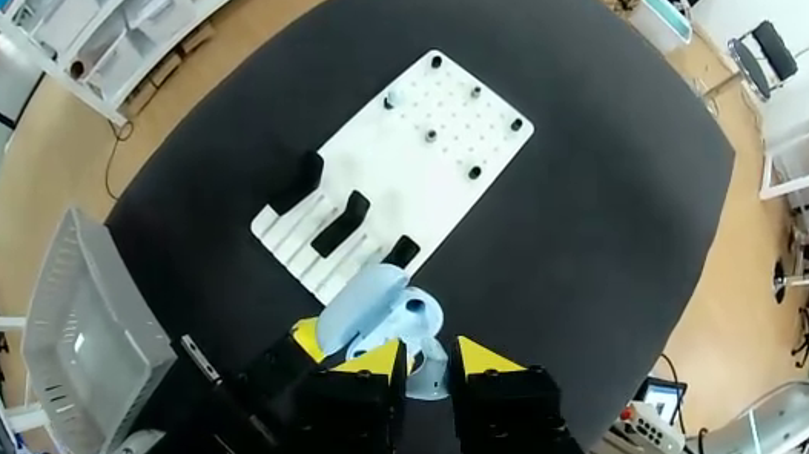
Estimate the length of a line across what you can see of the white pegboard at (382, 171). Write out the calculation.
Real span ~ 15.9 cm
Endpoints: (339, 130), (449, 234)
Span in the image = sqrt((449 - 339)**2 + (234 - 130)**2) = 151 px
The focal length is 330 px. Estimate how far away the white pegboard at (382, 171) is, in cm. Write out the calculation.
Distance = focal length * real span / span in the image = 330 * 15.9 / 151 = 34.7 cm
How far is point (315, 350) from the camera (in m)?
0.131
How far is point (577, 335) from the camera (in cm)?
33.2
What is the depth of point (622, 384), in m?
0.331
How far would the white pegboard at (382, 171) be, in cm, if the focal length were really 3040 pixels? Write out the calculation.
Distance = focal length * real span / span in the image = 3040 * 15.9 / 151 = 320.1 cm
